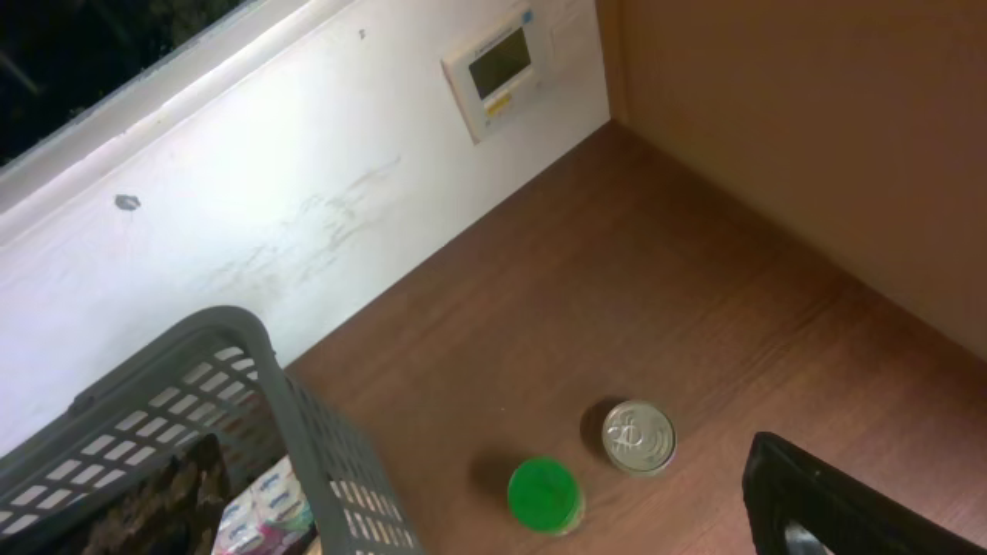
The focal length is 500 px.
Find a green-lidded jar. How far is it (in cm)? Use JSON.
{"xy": [546, 500], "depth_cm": 47.1}
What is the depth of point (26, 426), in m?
0.555
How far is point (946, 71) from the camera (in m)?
0.374
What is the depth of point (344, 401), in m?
0.676
